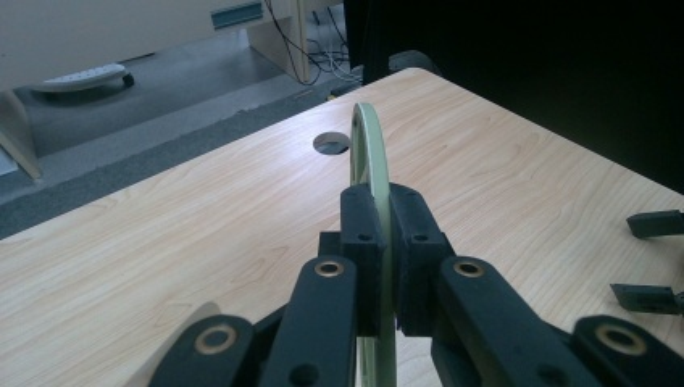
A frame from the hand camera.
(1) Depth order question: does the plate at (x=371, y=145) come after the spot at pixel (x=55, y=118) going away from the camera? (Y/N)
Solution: N
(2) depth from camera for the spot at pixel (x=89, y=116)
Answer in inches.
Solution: 59.5 inches
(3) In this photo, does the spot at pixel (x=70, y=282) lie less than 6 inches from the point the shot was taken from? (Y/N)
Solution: N
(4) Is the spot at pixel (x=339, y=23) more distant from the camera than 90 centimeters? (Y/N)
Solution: Y
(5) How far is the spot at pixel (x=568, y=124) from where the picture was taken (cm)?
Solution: 101.0 centimeters
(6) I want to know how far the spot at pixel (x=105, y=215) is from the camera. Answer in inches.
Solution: 14.7 inches
